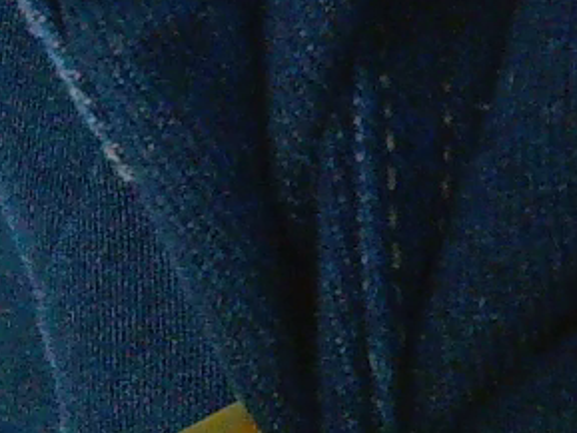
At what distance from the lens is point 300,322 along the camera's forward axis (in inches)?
2.75

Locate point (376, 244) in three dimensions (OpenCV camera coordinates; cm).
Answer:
(0.7, 0.2, 6.4)

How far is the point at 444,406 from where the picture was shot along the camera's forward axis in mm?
64

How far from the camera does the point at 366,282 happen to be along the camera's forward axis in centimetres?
6.5

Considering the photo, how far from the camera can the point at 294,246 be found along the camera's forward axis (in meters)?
0.07

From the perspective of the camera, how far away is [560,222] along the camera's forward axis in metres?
0.06

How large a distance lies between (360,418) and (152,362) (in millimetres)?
67

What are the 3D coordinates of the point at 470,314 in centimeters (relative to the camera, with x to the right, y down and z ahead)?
(1.5, 0.8, 6.3)

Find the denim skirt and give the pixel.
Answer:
[568, 14]

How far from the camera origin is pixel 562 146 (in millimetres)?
60

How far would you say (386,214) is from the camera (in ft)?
0.21

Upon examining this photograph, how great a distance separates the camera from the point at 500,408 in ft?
0.21
